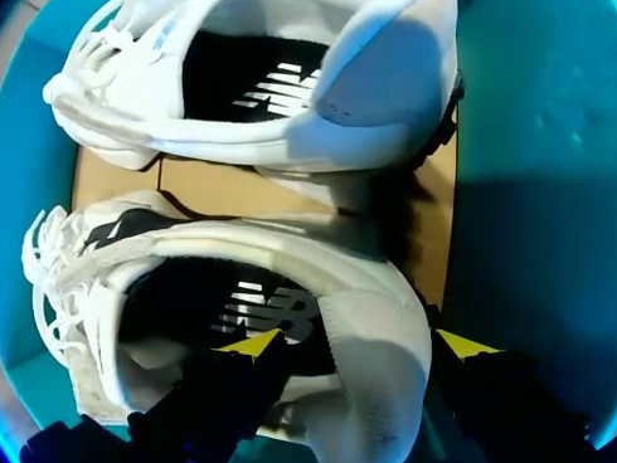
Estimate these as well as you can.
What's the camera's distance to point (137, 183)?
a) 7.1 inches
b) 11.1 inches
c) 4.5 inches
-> a
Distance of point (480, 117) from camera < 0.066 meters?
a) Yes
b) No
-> b
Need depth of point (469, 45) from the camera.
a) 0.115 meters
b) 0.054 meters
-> a
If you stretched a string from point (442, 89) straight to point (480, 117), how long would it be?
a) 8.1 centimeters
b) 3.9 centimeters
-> a
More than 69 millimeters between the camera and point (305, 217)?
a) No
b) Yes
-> b
